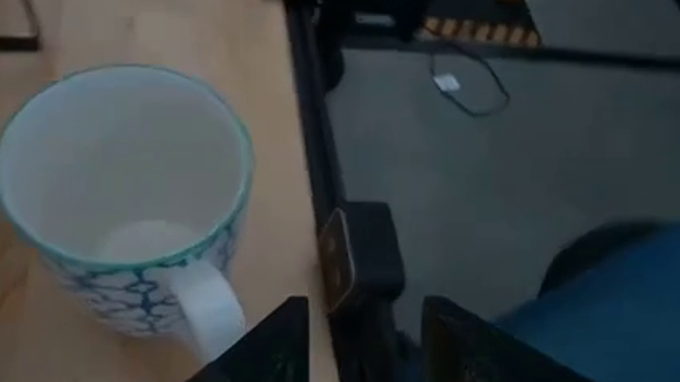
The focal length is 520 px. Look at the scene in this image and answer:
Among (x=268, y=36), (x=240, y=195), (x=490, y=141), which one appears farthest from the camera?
(x=490, y=141)

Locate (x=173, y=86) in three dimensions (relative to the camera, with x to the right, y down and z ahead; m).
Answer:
(-0.063, -0.040, 0.200)

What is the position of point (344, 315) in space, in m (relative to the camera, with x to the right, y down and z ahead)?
(0.002, 0.061, 0.252)

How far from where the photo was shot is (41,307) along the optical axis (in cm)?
24.7

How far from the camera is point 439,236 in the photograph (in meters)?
1.326

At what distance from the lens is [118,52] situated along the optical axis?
0.344m

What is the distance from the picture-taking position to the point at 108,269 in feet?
0.522

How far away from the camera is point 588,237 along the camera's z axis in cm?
62.6

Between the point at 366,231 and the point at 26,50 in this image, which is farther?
the point at 26,50

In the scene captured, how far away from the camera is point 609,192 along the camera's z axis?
154.5cm

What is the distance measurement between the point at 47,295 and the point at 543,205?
4.601 feet

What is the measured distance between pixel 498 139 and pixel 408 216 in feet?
1.398

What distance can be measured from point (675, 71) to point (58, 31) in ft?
7.105

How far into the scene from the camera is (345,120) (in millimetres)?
1472

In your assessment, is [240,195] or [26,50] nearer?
[240,195]

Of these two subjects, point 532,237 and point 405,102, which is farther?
point 405,102

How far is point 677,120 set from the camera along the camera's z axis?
1.806 meters

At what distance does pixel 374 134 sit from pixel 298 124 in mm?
1130

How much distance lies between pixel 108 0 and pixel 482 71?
1499 mm

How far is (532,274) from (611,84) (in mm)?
882

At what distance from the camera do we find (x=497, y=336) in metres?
0.085

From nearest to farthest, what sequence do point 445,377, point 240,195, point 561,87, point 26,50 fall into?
1. point 445,377
2. point 240,195
3. point 26,50
4. point 561,87

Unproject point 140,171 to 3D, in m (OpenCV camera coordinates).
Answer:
(-0.085, -0.008, 0.222)
